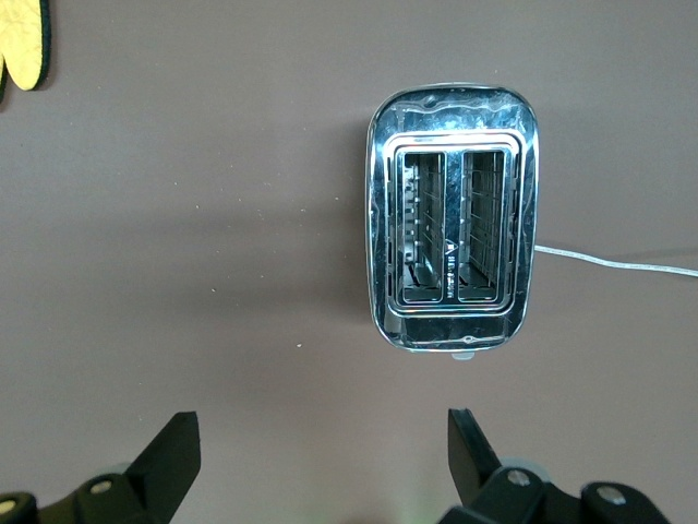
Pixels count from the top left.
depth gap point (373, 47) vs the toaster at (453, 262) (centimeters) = 12.4
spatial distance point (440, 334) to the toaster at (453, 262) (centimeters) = 7.1
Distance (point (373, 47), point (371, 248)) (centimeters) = 28.5
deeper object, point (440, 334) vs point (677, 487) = point (677, 487)
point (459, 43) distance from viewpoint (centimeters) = 51.8
